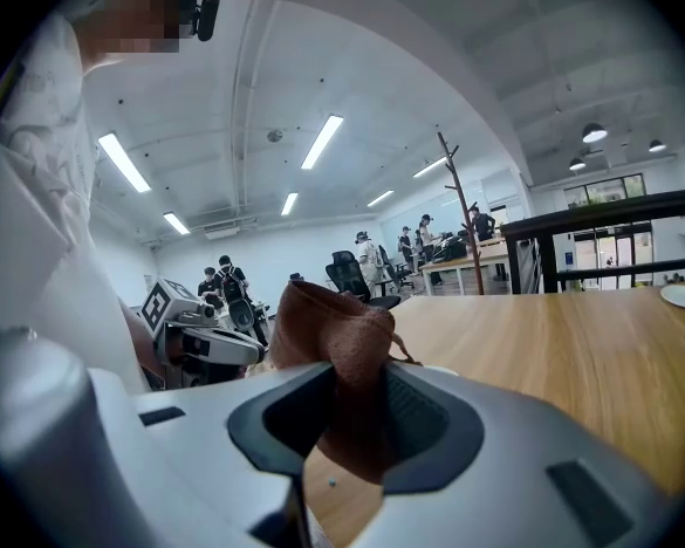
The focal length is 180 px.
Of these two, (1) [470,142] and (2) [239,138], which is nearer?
(2) [239,138]

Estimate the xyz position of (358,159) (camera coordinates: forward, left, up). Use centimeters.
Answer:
(410.2, -38.7, 295.7)

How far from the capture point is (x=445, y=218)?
454.7cm

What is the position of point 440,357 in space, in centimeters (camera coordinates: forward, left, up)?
(34.3, -22.2, -19.2)

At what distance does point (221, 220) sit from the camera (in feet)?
14.808

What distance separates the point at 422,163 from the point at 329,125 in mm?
3921

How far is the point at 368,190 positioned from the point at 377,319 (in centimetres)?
645.3

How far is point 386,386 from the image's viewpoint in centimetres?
8.2

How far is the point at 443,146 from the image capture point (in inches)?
36.42

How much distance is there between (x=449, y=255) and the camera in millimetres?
1708

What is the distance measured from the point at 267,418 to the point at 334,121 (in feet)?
8.710

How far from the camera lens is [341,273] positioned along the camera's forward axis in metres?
2.019

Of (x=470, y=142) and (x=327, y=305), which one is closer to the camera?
(x=327, y=305)

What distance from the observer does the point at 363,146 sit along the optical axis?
361.3 centimetres

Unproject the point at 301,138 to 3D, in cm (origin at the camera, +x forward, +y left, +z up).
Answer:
(296.8, 84.0, 265.3)

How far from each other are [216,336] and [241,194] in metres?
5.102

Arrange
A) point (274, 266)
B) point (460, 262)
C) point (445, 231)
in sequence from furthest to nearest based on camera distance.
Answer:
point (274, 266) > point (445, 231) > point (460, 262)

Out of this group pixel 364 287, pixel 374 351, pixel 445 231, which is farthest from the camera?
pixel 445 231

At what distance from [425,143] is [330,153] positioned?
2481 millimetres

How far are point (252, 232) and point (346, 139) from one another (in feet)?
12.408

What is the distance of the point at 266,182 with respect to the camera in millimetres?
4095

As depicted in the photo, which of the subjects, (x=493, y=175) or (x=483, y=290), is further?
(x=493, y=175)

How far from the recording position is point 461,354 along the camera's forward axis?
1.058 feet
